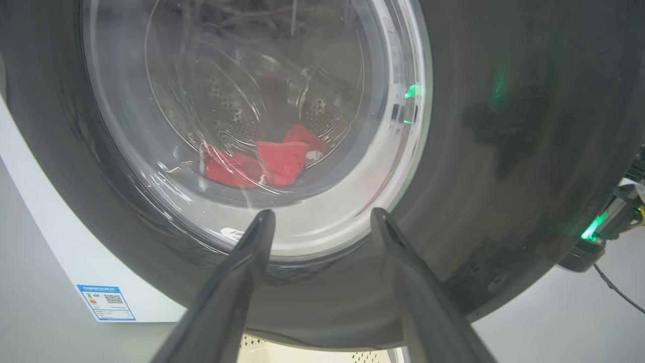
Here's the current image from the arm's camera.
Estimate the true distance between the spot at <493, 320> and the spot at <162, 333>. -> ~0.733 metres
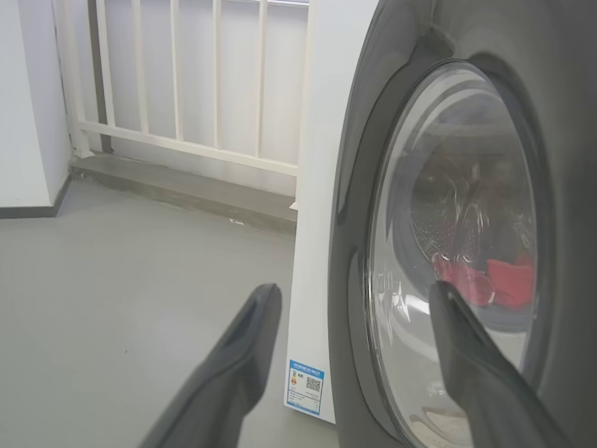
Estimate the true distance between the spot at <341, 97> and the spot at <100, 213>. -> ~1.359 metres
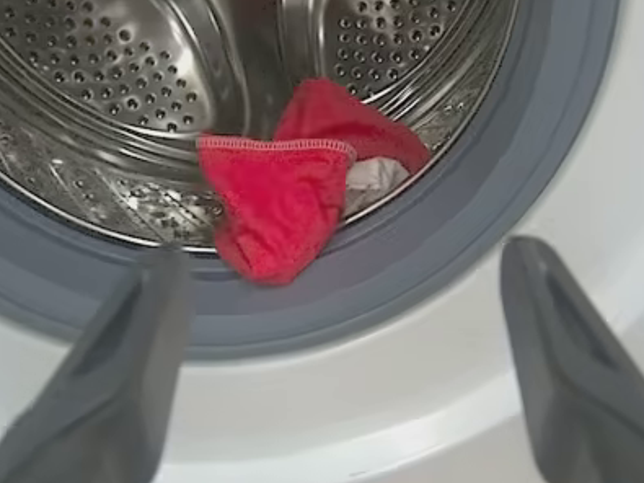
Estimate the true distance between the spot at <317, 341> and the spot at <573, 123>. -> ~0.159 metres
